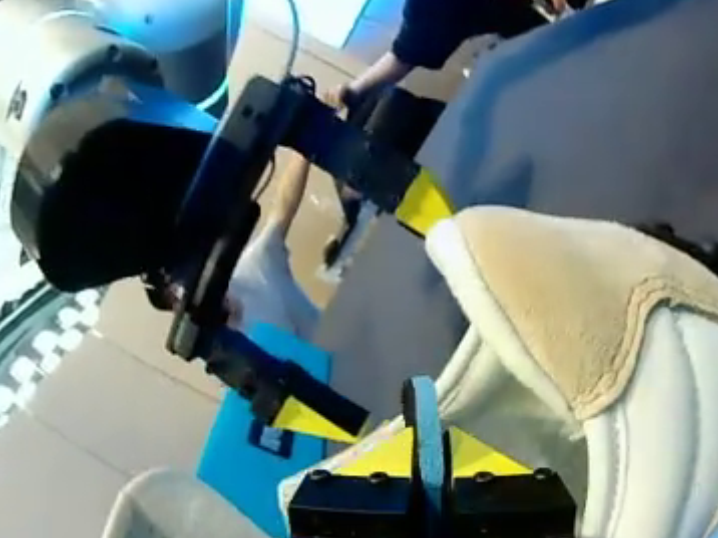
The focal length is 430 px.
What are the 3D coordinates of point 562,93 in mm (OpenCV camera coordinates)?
(191, -173, 352)

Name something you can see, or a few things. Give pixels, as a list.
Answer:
- insole (424, 420)

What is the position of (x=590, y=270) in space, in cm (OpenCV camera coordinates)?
(3.7, 0.0, 6.2)

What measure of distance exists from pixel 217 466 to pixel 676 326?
1.472ft

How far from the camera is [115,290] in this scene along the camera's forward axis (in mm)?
2359

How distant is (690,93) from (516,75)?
386 mm

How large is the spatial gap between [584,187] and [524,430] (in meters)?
0.19

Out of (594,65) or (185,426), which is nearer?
(594,65)

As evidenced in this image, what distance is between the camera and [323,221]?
89.26 inches

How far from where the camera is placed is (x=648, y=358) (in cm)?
5.5

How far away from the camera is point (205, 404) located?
2.31 meters

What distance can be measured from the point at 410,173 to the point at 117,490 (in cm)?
205.7

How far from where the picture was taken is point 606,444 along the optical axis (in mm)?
54

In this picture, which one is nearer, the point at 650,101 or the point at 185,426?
the point at 650,101

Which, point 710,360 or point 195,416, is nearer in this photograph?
point 710,360

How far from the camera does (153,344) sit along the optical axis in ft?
7.58

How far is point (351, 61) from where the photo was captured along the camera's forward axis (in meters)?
1.98

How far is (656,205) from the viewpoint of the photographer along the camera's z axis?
17.8cm
